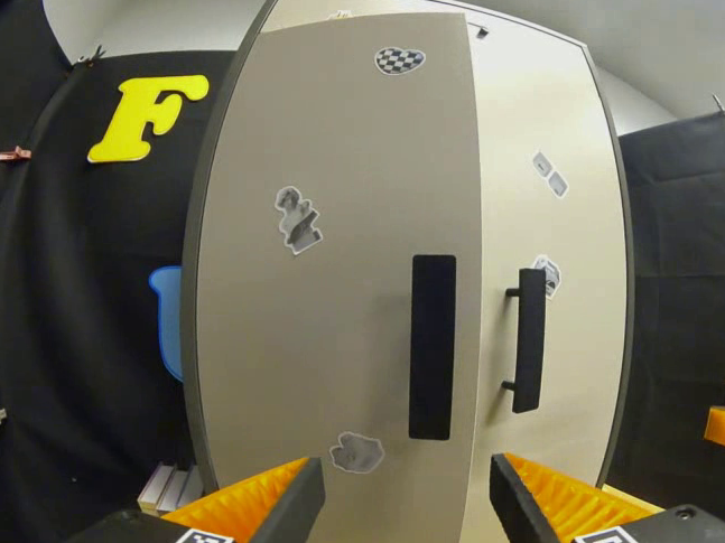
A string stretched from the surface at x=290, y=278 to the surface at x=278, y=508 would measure twenty-one centimetres.
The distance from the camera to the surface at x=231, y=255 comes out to thirty centimetres.
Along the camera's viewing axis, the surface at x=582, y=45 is forty-four centimetres out.
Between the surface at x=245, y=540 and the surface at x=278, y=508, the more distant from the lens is the surface at x=278, y=508.
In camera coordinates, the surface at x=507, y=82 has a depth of forty centimetres.
